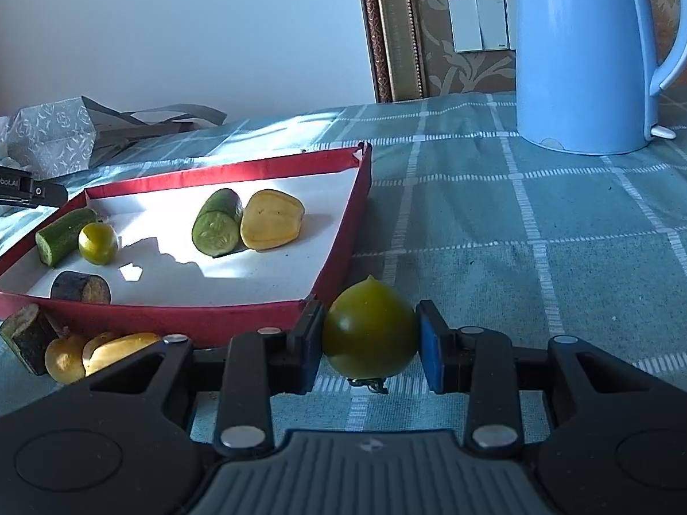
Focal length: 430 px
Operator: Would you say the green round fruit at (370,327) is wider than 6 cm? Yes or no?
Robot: no
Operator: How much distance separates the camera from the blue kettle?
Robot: 32.1 cm
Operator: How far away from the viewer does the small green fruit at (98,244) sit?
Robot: 28.8 cm
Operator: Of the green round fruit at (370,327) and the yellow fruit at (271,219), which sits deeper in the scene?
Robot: the yellow fruit
